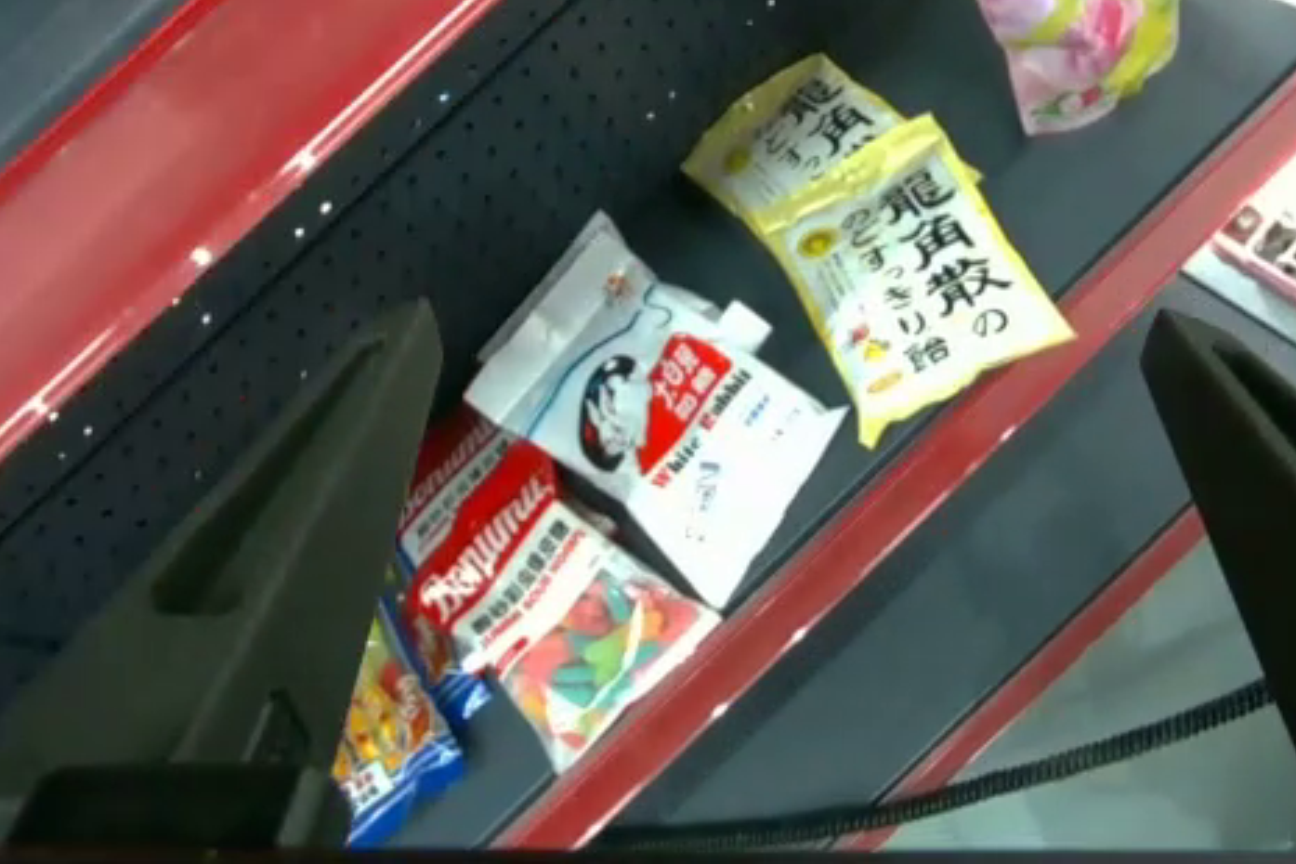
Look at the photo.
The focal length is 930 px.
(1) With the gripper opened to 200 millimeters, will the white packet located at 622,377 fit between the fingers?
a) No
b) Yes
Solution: b)
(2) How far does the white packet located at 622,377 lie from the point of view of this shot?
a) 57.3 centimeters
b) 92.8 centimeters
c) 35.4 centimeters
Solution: a)
